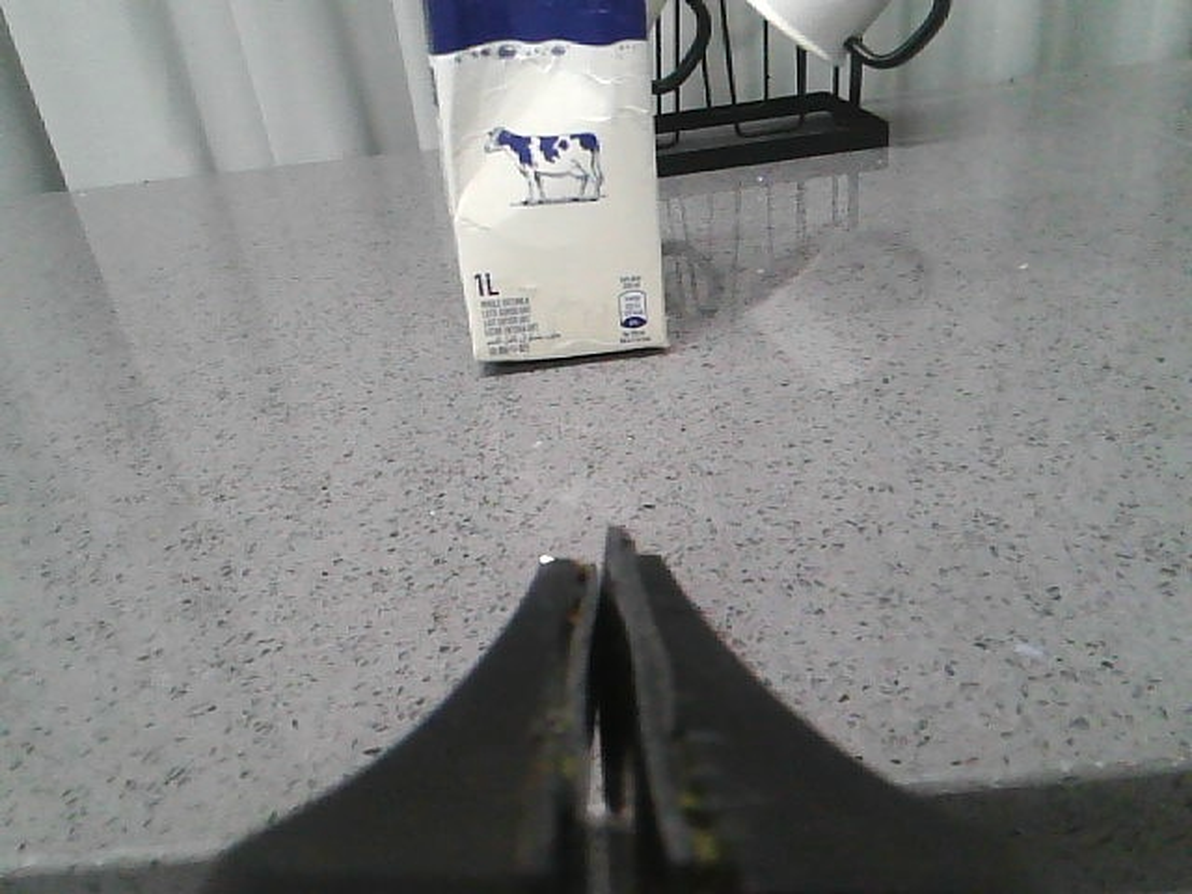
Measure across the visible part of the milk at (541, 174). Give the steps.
Actual size ≈ 7.0 cm
Edge pixels: (448, 183), (654, 164)
Size in pixels = √((654 - 448)² + (183 - 164)²) = 207 px
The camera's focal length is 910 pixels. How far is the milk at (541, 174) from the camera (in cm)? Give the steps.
Distance = focal length · actual size / size in pixels = 910 · 7.0 / 207 = 30.8 cm
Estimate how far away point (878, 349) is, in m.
0.327
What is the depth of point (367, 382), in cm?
35.3
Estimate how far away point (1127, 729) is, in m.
0.173
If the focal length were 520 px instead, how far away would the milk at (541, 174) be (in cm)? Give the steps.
Distance = focal length · actual size / size in pixels = 520 · 7.0 / 207 = 17.6 cm
